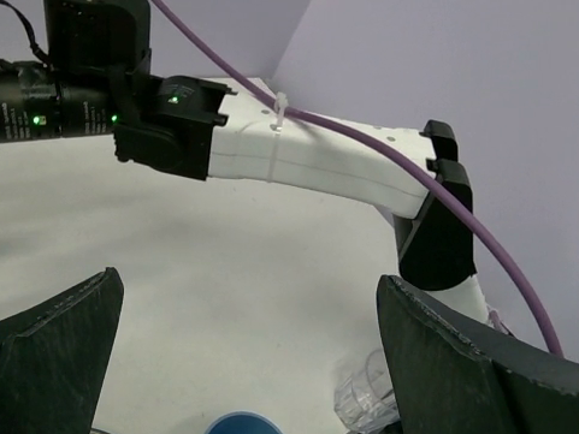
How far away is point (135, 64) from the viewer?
13.53 inches

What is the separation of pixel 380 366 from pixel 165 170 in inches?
13.62

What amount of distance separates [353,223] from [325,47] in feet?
1.310

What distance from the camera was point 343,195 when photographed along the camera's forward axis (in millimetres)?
395

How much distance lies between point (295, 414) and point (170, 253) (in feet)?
0.875

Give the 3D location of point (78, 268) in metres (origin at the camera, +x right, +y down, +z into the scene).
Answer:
(-0.256, 0.063, 0.557)

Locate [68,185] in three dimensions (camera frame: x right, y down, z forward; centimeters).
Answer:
(-30.6, -4.3, 63.5)

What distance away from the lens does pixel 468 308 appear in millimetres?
451

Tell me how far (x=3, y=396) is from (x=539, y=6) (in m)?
0.868

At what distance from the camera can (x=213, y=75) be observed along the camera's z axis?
100.4 centimetres

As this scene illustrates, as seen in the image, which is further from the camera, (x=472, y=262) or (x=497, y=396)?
(x=472, y=262)

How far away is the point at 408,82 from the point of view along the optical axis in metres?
0.909

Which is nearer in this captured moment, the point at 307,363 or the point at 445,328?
the point at 445,328

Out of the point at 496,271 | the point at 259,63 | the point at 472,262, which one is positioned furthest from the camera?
the point at 259,63

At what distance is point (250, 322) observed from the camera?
2.059 ft

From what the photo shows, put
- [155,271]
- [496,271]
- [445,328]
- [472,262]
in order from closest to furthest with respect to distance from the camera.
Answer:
[445,328] < [472,262] < [155,271] < [496,271]

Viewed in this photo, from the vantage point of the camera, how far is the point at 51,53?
0.330 meters

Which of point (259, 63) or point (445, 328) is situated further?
point (259, 63)

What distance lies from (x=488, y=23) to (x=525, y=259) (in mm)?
404

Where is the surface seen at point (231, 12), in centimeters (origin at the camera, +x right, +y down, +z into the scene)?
(-11.1, -39.0, 89.8)

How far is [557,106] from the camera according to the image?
2.472ft

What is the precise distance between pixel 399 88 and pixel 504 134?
21.7cm

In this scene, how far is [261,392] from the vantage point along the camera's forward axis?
56.6cm
